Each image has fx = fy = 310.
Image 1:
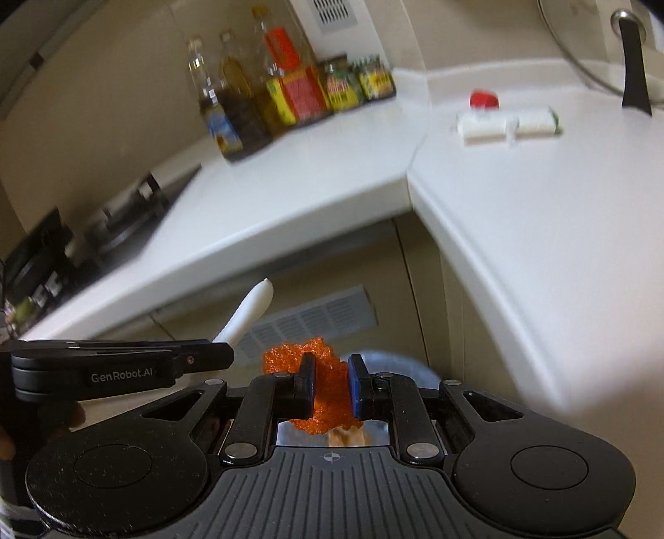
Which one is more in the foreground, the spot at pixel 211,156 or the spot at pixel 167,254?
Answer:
the spot at pixel 167,254
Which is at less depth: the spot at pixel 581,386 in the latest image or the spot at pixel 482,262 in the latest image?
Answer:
the spot at pixel 581,386 in the latest image
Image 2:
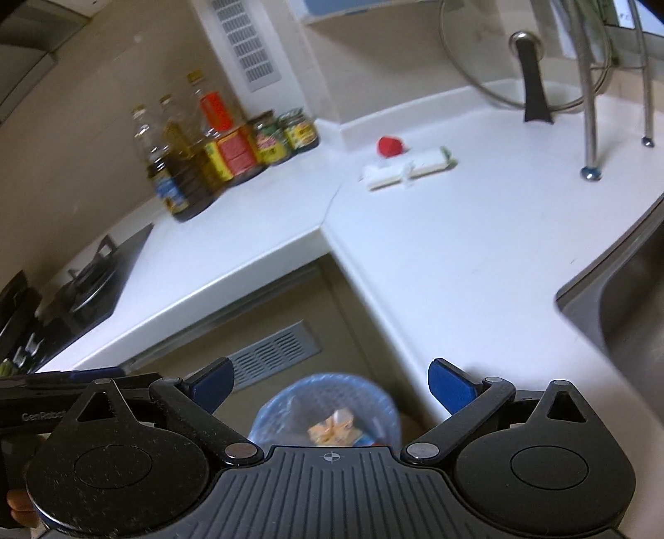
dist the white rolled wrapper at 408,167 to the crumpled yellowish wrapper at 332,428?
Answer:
17.1 inches
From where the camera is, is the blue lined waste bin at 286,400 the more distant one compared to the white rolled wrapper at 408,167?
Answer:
yes
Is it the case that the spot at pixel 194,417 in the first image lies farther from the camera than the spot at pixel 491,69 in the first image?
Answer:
no
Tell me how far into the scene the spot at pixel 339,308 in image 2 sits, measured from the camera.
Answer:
18.5 inches
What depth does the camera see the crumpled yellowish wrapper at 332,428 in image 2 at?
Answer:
19.8 inches
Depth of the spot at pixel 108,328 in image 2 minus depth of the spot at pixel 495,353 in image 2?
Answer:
9.1 inches
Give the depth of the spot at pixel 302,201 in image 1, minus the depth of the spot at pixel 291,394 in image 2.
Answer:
-7.5 inches
